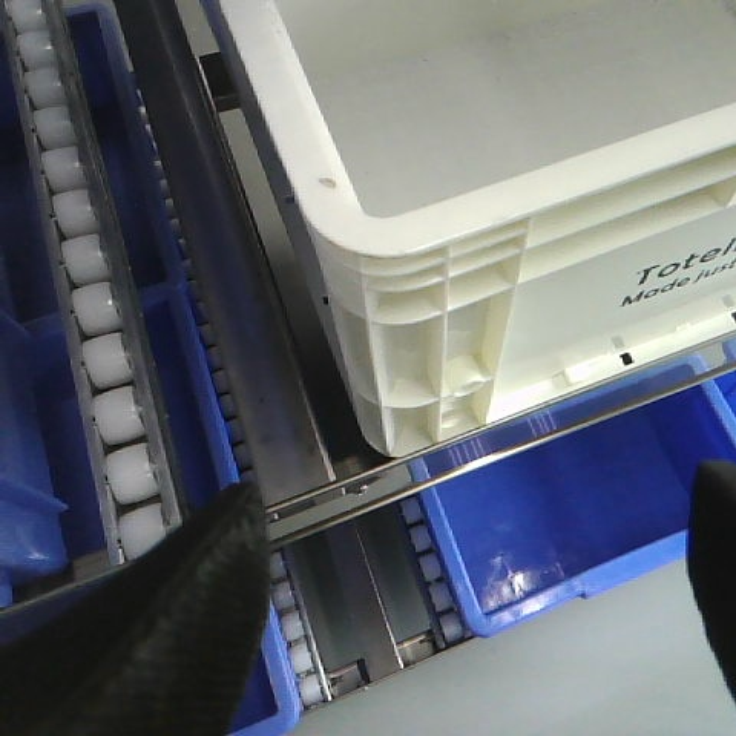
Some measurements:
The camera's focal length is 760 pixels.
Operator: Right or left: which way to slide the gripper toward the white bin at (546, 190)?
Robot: right
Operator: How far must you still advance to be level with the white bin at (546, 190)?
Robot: approximately 13.0 cm
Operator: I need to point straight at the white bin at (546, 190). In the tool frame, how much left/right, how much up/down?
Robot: right by 2.5 cm, up by 2.7 cm
